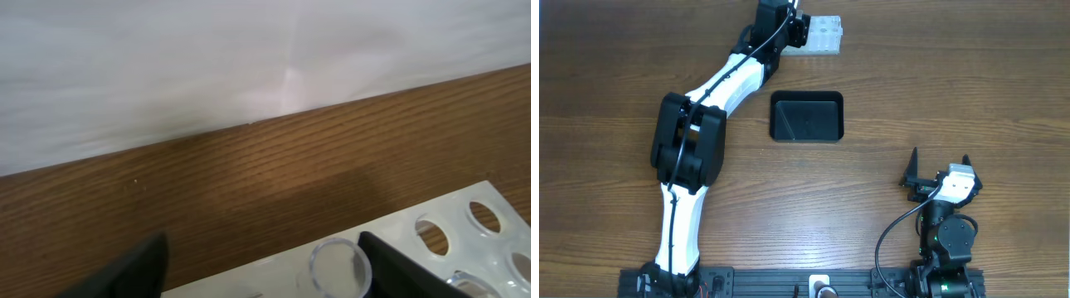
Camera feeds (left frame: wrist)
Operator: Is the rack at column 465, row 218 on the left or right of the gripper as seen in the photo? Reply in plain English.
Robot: Right, I think.
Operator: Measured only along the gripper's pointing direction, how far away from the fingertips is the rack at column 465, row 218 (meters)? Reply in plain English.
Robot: Roughly 0.032 m ahead of the tips.
